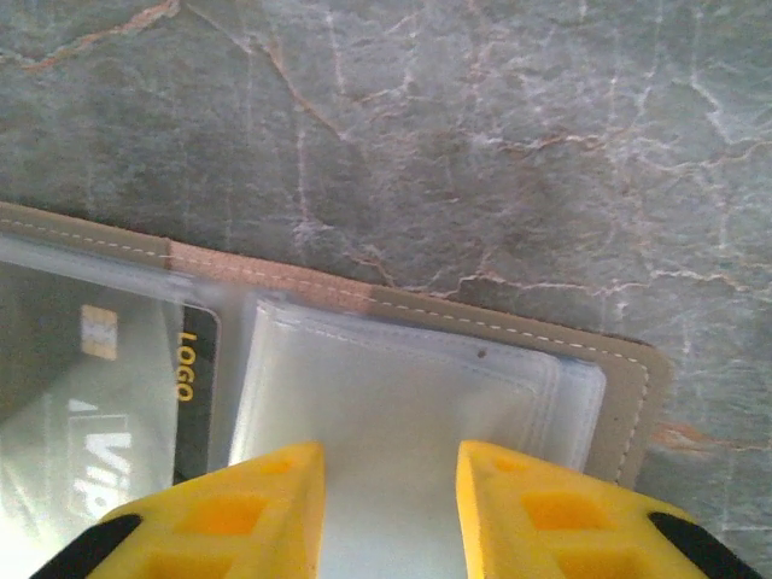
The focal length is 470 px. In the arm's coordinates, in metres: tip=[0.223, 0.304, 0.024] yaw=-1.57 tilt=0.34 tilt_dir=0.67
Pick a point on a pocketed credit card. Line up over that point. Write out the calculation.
Pocketed credit card: pixel (109, 367)
Spot straight below the gripper: (395, 456)
Gap right in the picture: about -0.066 m
Gap up in the picture: about 0.015 m
Picture right, in the arm's axes = (cos(yaw), sin(yaw)) = (cos(-1.57), sin(-1.57)) = (0.001, -1.000)
Picture up, in the arm's axes = (-sin(yaw), cos(yaw)) = (1.000, 0.001)
Move = gap right * picture right + gap up * picture up = -0.066 * (0.001, -1.000) + 0.015 * (1.000, 0.001) = (0.015, 0.066) m
Target = tip + move = (0.223, 0.304) + (0.015, 0.066) = (0.238, 0.370) m
Distance to move = sqrt(0.015^2 + 0.066^2) = 0.068 m
Lined up to begin with (within 0.02 m)? 0.068 >= 0.02, so no
